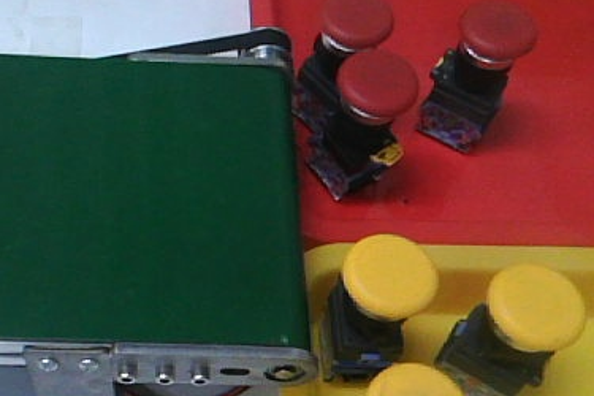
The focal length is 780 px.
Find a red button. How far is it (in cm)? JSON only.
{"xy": [357, 18], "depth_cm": 38.2}
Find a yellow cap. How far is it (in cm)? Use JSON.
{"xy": [536, 308], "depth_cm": 30.3}
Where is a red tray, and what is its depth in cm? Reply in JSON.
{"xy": [586, 160], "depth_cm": 44.1}
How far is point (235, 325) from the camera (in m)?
0.303
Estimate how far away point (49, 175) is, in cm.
33.5
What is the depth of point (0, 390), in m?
0.360
